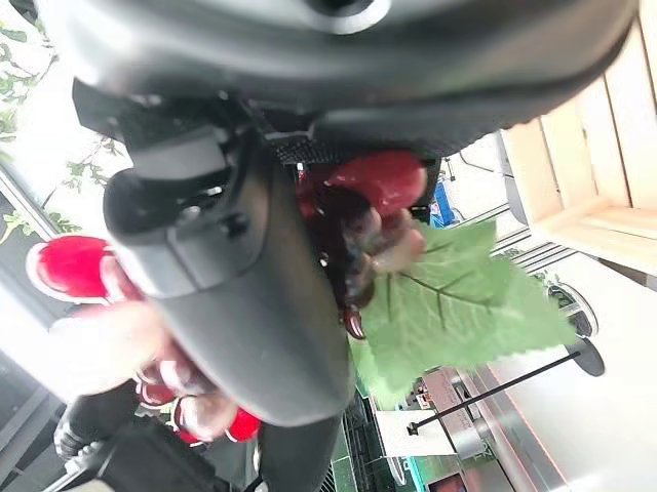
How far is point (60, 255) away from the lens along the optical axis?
123mm

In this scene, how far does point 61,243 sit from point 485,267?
0.177 meters

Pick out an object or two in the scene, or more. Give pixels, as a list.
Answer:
- green leaf (462,309)
- grapes (375,185)

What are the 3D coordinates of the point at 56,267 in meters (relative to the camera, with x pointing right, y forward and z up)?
(-0.107, 0.121, -0.004)

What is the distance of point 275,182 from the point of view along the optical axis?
0.067 m

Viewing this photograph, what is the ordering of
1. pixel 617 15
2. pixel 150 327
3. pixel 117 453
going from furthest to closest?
pixel 117 453
pixel 150 327
pixel 617 15

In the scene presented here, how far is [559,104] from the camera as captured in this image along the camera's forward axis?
5.8cm

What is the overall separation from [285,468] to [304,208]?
0.448ft

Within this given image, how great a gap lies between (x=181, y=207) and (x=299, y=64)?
0.034 metres

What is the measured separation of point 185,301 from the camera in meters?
0.067

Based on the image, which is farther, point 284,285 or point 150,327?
point 150,327

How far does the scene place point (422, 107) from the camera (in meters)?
0.057

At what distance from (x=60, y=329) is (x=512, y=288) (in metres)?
0.176

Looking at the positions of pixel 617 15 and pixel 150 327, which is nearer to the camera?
pixel 617 15

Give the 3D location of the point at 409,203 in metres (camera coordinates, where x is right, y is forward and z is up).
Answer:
(0.023, 0.089, 0.015)

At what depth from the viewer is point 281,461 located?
15.3 centimetres

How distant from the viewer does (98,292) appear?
127 millimetres

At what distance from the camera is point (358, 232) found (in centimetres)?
8.7
